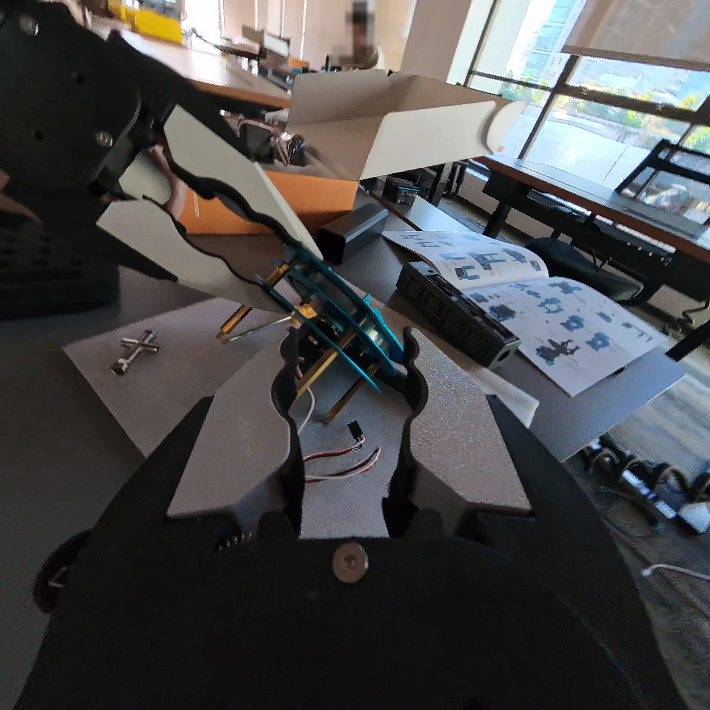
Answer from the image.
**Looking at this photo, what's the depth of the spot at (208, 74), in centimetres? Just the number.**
124.1

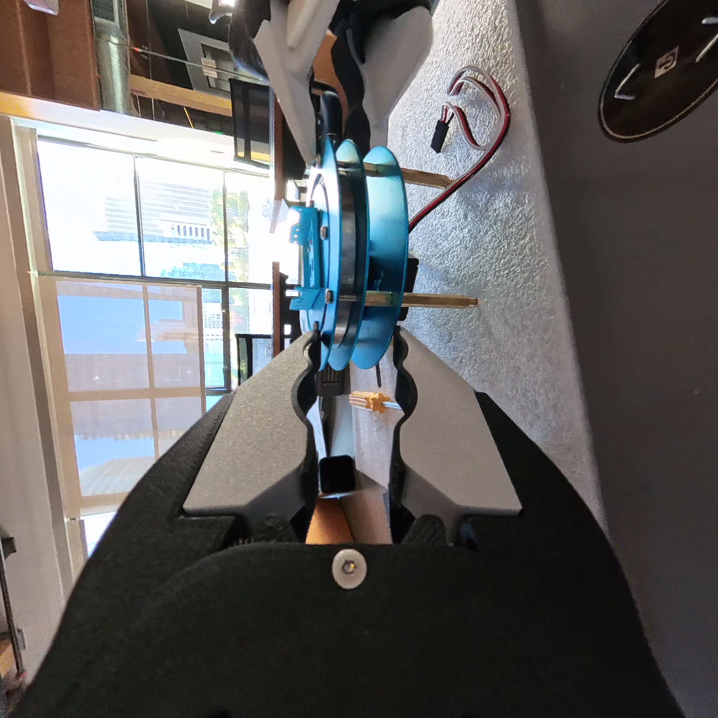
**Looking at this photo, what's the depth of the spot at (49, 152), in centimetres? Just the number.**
269.2

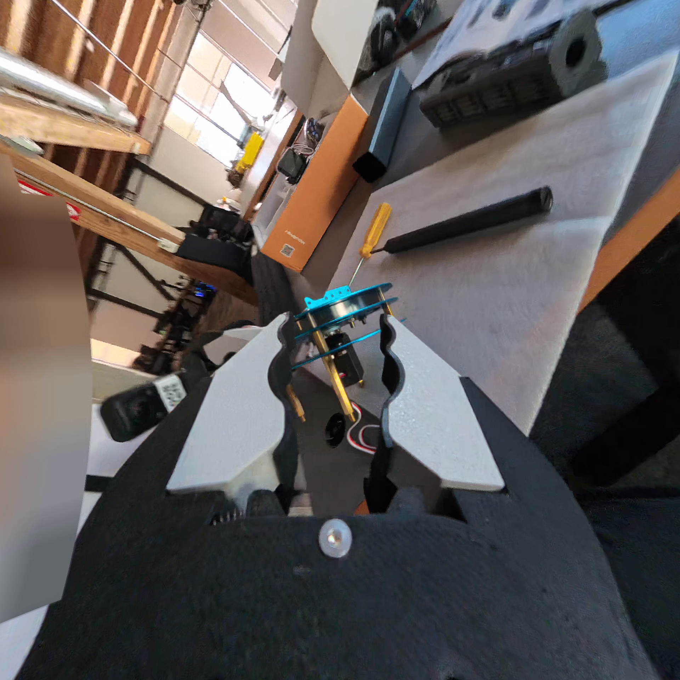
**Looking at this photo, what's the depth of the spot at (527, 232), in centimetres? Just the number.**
20.0

